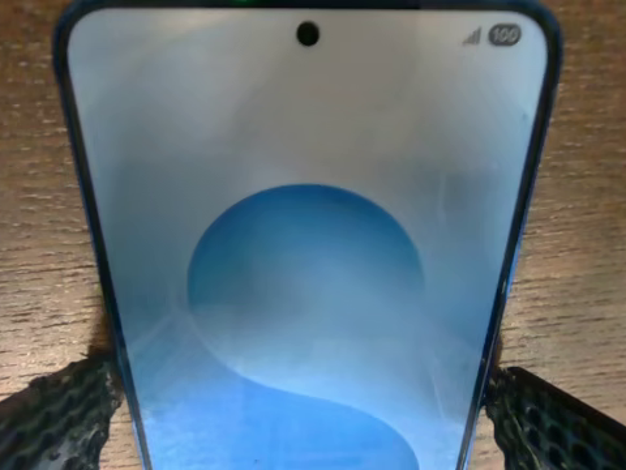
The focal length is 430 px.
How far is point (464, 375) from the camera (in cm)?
8.9
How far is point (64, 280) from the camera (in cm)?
8.7
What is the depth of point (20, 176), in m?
0.078
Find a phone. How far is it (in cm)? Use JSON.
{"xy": [307, 132], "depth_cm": 6.7}
